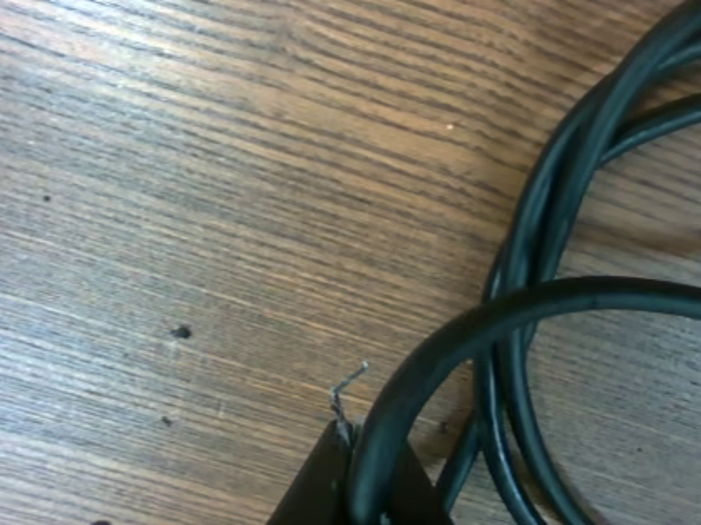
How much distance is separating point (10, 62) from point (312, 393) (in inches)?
3.74

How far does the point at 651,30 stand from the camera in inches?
3.93

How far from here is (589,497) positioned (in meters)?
0.130

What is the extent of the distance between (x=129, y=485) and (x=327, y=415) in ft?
0.173

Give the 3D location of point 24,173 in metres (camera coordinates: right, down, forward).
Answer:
(-0.070, -0.019, 0.118)

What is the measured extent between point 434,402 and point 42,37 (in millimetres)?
114

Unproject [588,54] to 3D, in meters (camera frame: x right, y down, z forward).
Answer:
(0.048, -0.042, 0.107)

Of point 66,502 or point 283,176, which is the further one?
point 66,502

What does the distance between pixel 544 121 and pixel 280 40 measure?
0.056m

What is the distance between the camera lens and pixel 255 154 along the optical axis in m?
0.115

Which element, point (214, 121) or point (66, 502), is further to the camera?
point (66, 502)

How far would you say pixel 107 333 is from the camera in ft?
0.411

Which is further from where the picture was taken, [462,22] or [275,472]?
[275,472]

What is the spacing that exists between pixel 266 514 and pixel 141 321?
0.186 ft

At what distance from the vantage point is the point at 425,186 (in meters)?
0.115

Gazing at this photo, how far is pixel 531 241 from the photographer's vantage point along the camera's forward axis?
4.27 inches

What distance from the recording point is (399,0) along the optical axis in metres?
0.106

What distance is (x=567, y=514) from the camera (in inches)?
4.95

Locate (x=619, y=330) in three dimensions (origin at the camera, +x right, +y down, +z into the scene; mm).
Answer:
(61, 15, 120)

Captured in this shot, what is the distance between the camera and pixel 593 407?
125 millimetres

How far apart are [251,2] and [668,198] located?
9.6 cm
